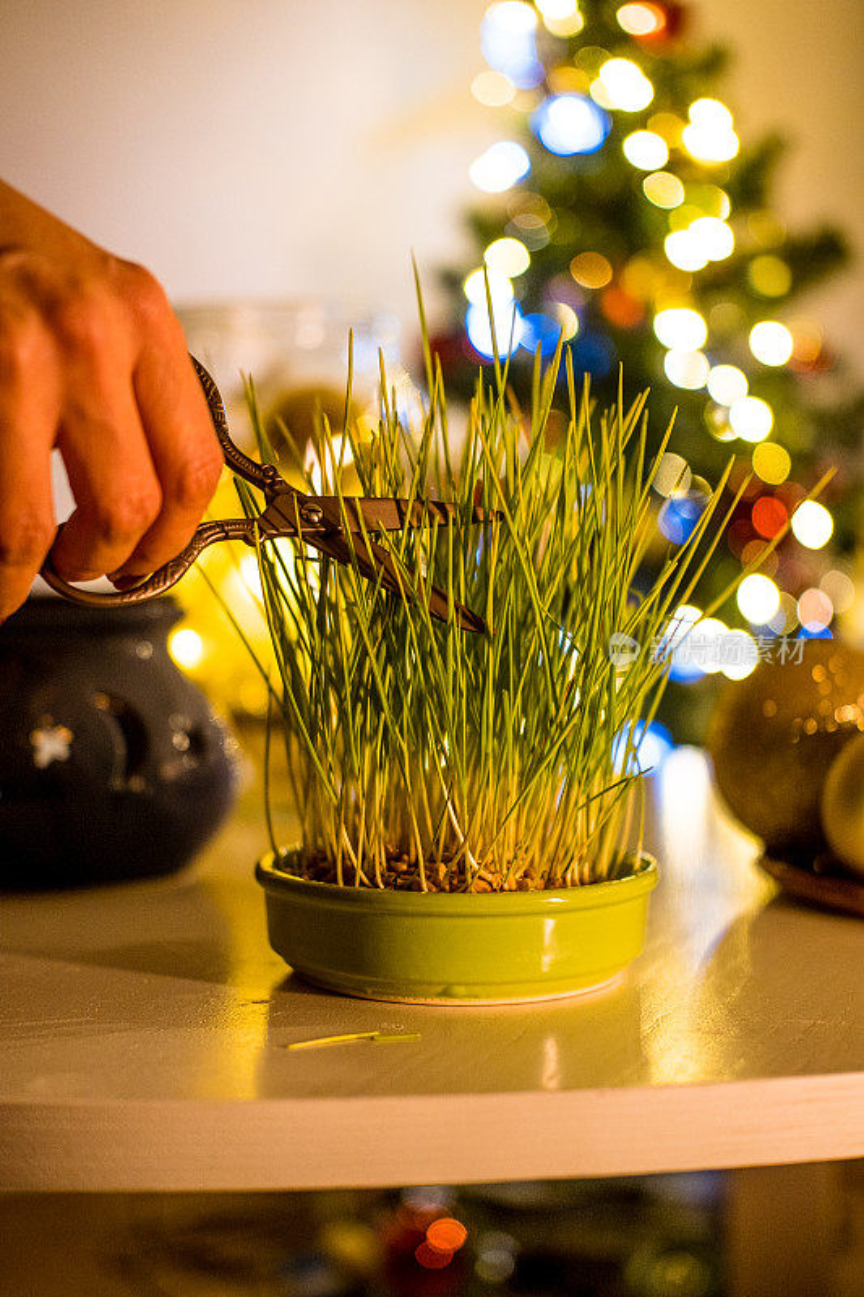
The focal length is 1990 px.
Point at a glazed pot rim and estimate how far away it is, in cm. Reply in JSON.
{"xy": [462, 900], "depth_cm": 71.5}
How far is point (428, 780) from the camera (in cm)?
76.6
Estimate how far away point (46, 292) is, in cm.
59.5
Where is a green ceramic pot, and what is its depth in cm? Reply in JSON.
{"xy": [457, 936], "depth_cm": 71.8}
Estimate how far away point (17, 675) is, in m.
0.951
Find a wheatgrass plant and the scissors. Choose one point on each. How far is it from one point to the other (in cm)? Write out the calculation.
Wheatgrass plant: pixel (457, 696), depth ≈ 74.8 cm
Scissors: pixel (303, 526), depth ≈ 70.3 cm
Gap in the image plane ≈ 8.2 cm
Depth gap = 74.8 − 70.3 = 4.5 cm
Straight-line distance = √(gap in the image plane² + depth gap²) = √(8.2² + 4.5²) = 9.4 cm
